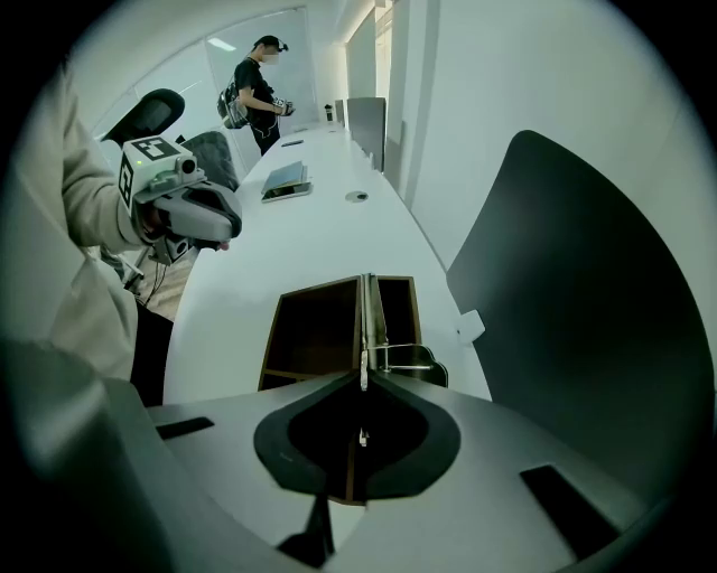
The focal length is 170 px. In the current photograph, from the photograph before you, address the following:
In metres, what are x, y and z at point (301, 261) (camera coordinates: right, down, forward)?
(-0.122, -0.050, 0.340)

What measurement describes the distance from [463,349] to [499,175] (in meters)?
0.24

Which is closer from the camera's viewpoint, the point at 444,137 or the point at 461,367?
the point at 461,367

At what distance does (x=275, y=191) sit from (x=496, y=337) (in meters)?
0.68

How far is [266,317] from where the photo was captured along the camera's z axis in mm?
277

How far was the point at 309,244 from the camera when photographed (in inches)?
14.34

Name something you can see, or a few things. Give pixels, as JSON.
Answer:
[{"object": "person", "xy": [260, 84]}]

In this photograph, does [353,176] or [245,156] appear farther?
[245,156]

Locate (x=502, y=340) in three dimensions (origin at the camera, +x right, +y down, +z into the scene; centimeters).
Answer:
(16.7, 6.6, 15.9)

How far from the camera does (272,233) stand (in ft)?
1.29

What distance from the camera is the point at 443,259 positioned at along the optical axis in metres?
0.46

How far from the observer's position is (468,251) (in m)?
0.20

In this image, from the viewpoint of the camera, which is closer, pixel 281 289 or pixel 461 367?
pixel 461 367

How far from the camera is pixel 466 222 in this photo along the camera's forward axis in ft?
1.08

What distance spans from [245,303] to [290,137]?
1525 millimetres

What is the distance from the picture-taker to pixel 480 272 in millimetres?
185

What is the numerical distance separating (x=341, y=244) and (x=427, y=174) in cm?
33.7

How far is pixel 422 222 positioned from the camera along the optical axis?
525mm
